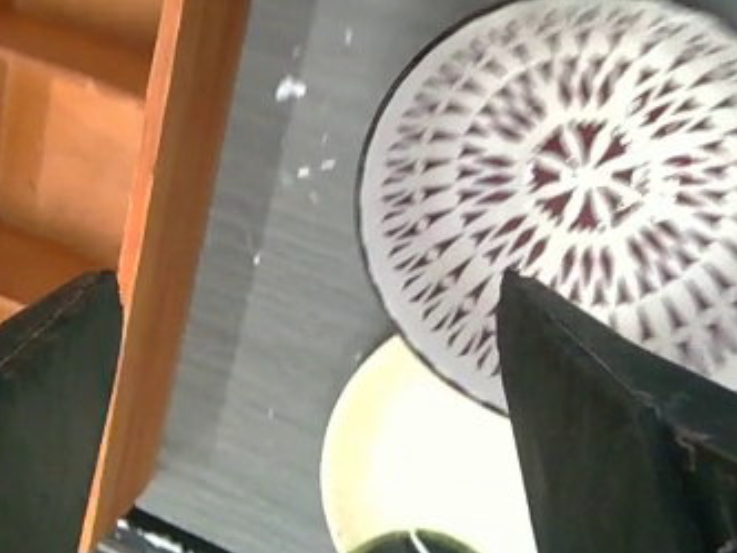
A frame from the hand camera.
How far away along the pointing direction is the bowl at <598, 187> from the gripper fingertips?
79 mm
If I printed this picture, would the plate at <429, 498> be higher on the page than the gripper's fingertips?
no
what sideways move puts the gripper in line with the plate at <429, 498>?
42 mm to the right
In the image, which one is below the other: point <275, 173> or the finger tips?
the finger tips
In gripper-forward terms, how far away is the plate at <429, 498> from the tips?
32 mm
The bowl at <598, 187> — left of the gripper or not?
no
